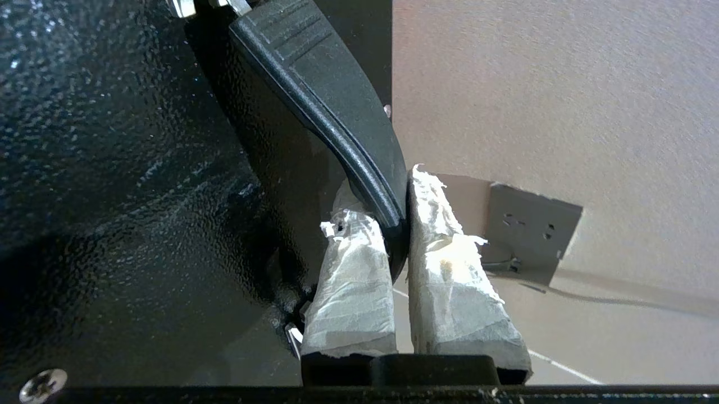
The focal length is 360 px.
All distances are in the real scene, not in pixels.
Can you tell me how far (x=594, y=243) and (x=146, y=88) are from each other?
1.398 feet

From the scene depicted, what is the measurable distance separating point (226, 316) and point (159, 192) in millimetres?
55

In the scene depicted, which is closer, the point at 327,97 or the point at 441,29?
the point at 327,97

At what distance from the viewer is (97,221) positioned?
8.9cm

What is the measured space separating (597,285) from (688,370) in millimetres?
161

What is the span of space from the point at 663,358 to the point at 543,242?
0.223 m

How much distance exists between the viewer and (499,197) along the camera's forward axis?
16.00 inches

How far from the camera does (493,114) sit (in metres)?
0.339

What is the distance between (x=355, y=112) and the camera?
0.106 m

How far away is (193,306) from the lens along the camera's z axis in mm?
118

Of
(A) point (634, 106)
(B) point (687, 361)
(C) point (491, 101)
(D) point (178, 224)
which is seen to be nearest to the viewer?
(D) point (178, 224)

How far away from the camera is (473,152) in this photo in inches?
15.06

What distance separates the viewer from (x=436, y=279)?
0.086 metres

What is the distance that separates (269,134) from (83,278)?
6.8cm

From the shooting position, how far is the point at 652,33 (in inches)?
9.26

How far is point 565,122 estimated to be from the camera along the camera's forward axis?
307 mm

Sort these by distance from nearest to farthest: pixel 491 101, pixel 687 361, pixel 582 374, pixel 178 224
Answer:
pixel 178 224, pixel 491 101, pixel 687 361, pixel 582 374

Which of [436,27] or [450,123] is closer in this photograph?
[436,27]

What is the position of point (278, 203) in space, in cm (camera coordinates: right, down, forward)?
(-3.2, 0.0, 13.9)

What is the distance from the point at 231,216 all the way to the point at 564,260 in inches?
16.45

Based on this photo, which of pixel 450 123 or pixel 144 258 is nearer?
pixel 144 258

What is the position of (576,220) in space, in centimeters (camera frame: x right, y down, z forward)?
(22.3, 1.7, 37.2)

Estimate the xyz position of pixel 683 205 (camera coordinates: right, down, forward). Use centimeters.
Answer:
(27.3, 0.2, 30.1)
